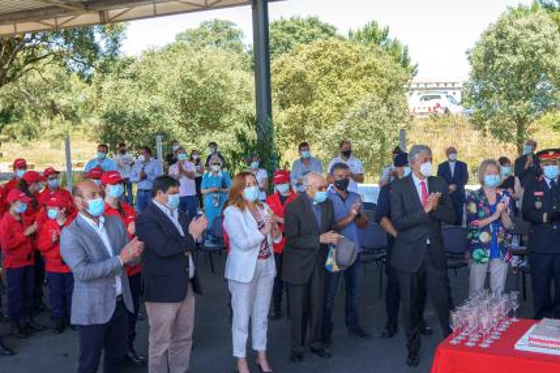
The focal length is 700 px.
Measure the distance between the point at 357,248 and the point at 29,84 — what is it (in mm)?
22012

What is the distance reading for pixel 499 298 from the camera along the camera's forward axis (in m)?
4.43

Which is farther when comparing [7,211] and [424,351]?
[7,211]

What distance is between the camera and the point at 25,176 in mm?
8793

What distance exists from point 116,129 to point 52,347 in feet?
64.3

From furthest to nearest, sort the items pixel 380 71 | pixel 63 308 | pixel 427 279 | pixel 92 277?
pixel 380 71, pixel 63 308, pixel 427 279, pixel 92 277

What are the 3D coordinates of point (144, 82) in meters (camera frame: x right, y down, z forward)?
(-5.16, -3.96, 27.14)

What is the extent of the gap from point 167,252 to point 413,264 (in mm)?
2175

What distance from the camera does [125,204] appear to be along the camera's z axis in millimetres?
7332

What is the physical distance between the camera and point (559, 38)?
2220cm

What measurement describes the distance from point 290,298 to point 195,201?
21.1ft

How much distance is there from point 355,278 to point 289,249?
1.23 meters

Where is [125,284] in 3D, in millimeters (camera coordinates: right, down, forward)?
(-1102, 711, 5067)

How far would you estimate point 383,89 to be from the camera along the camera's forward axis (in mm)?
27131

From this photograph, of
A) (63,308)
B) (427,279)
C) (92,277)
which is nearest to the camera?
(92,277)

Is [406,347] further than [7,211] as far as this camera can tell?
No

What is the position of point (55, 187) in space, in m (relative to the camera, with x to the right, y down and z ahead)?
(-2.63, 0.01, 8.37)

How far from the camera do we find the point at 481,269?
22.3ft

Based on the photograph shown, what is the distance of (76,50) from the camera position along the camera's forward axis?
21.8m

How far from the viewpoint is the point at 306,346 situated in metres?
6.61

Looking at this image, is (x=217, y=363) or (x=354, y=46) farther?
(x=354, y=46)

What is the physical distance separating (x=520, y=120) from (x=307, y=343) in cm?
1742

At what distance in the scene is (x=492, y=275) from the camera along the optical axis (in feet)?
22.3
